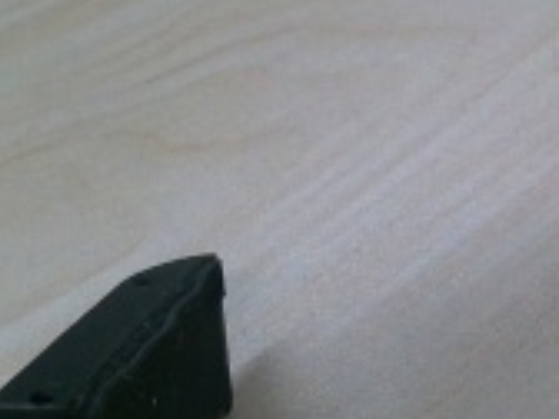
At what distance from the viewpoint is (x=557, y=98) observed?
0.131 meters

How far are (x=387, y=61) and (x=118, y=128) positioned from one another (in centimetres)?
5.2

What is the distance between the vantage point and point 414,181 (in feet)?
0.414

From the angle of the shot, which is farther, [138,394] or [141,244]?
[141,244]

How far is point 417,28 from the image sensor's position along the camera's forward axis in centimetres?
14.5

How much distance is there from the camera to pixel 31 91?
5.94 inches

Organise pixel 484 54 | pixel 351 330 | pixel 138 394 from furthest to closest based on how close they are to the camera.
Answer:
pixel 484 54 > pixel 351 330 > pixel 138 394

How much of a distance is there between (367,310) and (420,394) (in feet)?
0.054

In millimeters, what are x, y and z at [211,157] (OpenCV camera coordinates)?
(-11, -9, 136)

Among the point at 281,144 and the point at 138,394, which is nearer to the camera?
the point at 138,394

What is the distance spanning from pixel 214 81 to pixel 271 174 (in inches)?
0.97

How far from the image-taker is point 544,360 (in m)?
0.107

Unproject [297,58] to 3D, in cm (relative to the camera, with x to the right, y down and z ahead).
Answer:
(0.4, -2.9, 14.5)

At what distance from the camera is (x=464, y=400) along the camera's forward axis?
10.6 centimetres

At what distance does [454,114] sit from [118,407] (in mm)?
88

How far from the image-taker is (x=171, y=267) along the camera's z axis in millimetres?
92

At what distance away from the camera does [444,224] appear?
121 mm

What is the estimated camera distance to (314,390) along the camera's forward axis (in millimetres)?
111

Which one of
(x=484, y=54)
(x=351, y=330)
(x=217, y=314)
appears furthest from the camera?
(x=484, y=54)

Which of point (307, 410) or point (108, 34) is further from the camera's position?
point (108, 34)

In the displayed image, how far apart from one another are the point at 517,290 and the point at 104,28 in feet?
0.319

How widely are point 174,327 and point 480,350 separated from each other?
5.2cm

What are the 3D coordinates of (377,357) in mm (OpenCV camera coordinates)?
(15, 23, 112)
